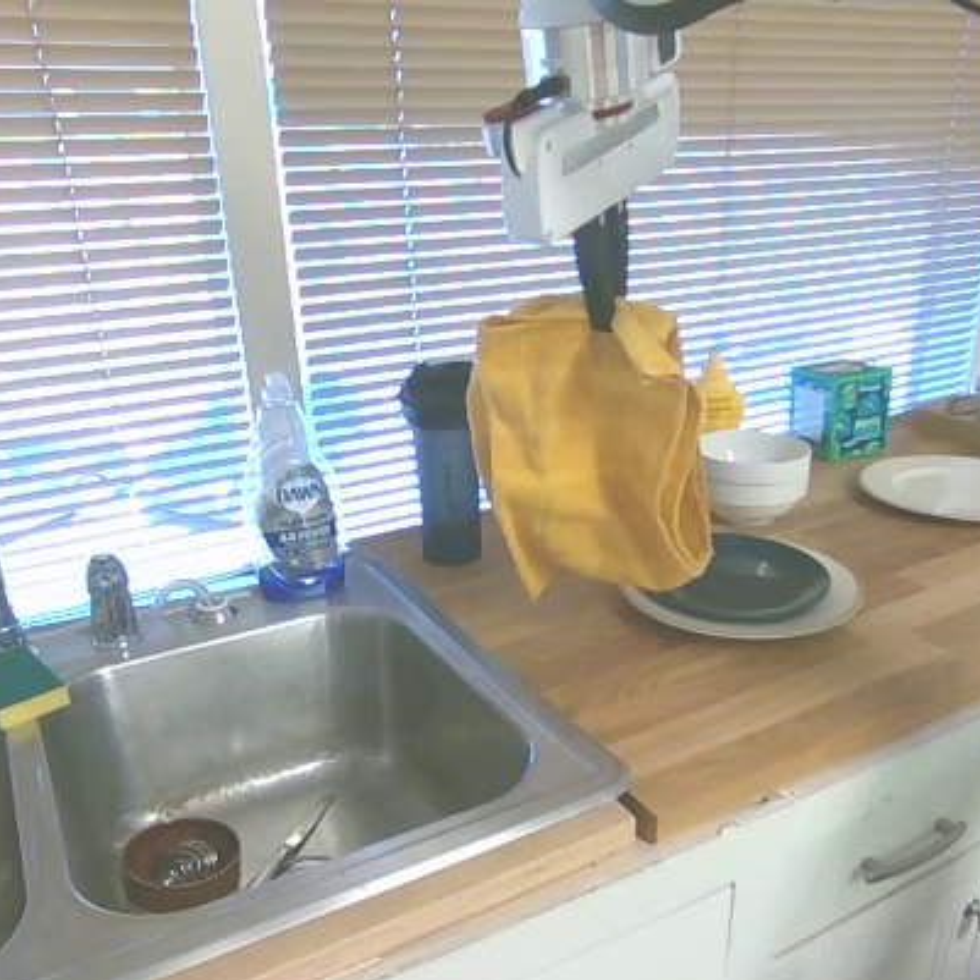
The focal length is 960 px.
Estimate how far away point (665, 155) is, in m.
0.761
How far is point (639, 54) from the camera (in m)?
0.650
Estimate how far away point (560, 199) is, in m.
0.667
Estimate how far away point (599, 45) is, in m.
0.633
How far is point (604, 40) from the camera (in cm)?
63.2
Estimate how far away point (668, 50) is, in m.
0.697
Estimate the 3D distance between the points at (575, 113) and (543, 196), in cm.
6.2
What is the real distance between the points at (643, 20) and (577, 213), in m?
0.161
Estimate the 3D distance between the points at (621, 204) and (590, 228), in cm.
3.8
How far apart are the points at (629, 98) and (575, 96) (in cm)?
4.8
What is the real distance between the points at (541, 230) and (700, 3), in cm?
17.7
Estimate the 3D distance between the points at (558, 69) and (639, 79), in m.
0.057
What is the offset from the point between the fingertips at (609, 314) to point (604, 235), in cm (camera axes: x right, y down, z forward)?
-1.0, -4.4, -5.7
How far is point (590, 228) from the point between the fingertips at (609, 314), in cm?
8.2
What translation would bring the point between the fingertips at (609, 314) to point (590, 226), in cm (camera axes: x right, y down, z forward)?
-2.2, -4.7, -6.7
